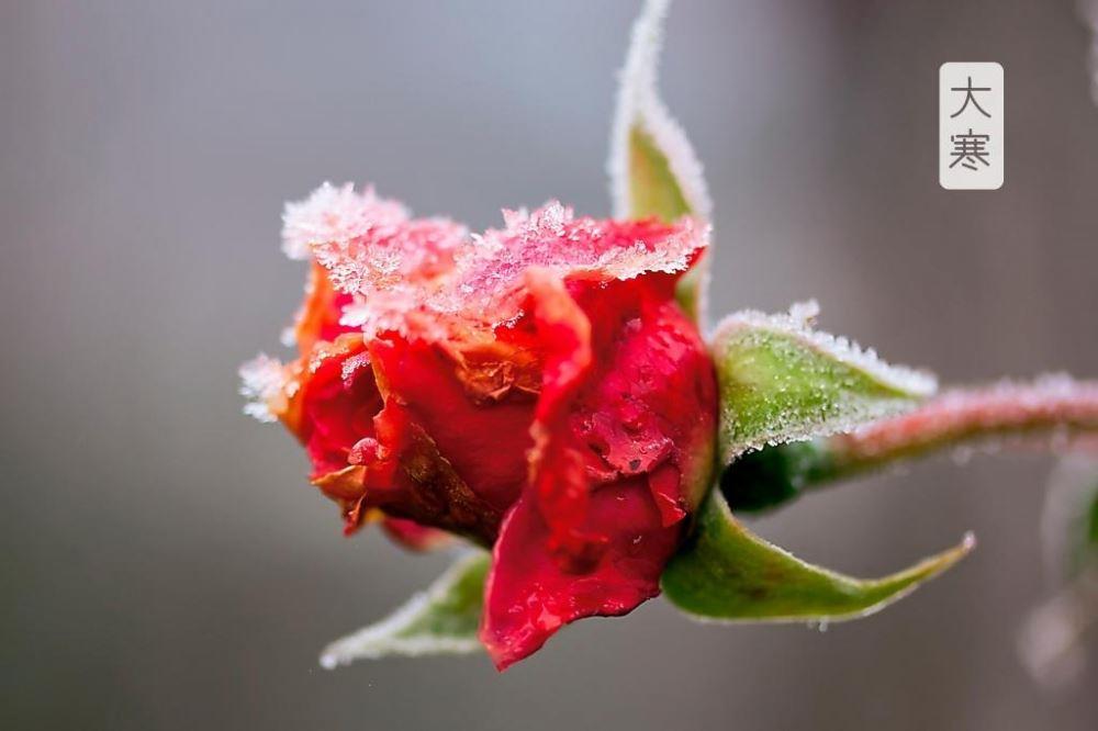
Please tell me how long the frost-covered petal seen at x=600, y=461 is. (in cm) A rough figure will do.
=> It's about 3 centimeters long.
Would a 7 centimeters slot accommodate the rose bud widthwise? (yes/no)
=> Yes.
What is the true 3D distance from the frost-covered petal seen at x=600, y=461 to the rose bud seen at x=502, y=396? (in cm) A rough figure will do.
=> Estimated: 1 centimeter.
